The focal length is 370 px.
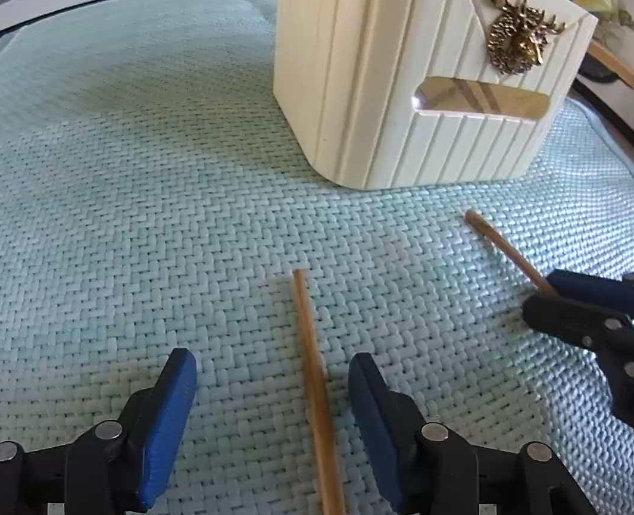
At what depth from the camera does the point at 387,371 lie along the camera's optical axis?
0.425 ft

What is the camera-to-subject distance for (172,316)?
13.1 cm

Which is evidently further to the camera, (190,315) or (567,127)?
(567,127)

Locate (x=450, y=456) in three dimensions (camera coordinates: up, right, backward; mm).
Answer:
(-43, 30, -68)

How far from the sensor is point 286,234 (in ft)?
0.535

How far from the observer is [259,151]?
198 millimetres

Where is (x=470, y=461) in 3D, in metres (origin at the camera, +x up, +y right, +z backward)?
(-0.043, 0.035, -0.066)

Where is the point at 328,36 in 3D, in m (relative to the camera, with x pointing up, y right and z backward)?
(0.095, 0.008, -0.139)

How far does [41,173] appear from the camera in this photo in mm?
169

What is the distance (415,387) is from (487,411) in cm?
3.2

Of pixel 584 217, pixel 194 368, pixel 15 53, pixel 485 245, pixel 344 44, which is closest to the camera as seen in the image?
pixel 194 368

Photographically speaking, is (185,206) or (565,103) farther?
(565,103)

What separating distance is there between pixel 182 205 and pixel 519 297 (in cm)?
16.8

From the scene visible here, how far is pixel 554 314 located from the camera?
134 mm

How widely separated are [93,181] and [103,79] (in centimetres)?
13.9

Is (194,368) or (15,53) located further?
(15,53)

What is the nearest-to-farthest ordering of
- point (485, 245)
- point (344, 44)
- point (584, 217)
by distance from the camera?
point (344, 44), point (485, 245), point (584, 217)

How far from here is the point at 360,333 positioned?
0.452 feet

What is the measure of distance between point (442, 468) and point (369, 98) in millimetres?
135

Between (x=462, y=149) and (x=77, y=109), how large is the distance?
0.257 meters

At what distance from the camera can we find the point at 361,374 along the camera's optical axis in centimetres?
10.3

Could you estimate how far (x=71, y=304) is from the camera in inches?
4.93

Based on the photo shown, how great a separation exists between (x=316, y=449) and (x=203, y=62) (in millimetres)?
293
